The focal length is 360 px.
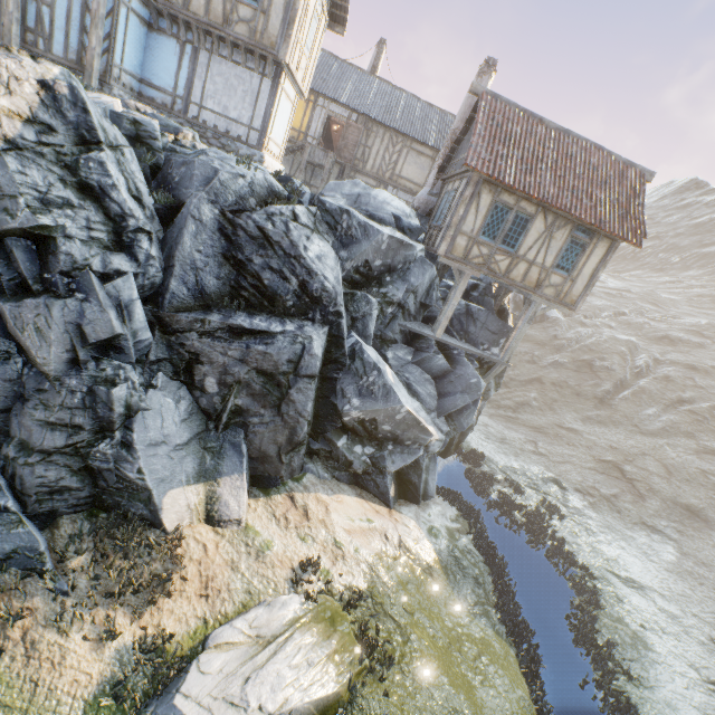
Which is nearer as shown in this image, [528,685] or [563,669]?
[528,685]

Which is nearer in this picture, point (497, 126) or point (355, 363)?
point (355, 363)

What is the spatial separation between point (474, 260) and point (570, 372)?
24.8m

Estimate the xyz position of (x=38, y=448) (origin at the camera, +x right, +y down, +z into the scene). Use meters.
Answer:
(-5.63, 1.61, 6.31)

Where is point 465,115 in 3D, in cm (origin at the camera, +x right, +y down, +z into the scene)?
(475, -1065, 1574)

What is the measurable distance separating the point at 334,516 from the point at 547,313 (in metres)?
38.5

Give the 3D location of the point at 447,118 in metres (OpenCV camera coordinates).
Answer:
(6.12, -16.24, 24.34)

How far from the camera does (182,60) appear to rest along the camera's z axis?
13.2m

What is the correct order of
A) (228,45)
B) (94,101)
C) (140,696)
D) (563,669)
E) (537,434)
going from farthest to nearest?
(537,434)
(228,45)
(563,669)
(94,101)
(140,696)

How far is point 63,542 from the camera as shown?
6.57 meters

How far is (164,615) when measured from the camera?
6.64 metres

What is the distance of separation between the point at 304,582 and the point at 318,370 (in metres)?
5.25

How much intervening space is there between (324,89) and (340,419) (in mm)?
20371

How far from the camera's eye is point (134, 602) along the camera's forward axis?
654cm

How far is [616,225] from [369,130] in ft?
51.9

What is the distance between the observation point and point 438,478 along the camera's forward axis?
1831 centimetres

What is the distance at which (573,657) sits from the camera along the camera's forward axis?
37.2 ft

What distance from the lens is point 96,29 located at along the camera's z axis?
11.2 meters

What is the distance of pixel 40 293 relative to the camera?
6168mm

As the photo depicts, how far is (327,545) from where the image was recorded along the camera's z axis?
9.66m

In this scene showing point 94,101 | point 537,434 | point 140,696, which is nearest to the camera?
point 140,696

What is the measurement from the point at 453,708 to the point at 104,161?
43.6 ft

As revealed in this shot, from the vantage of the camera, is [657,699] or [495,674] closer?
[495,674]
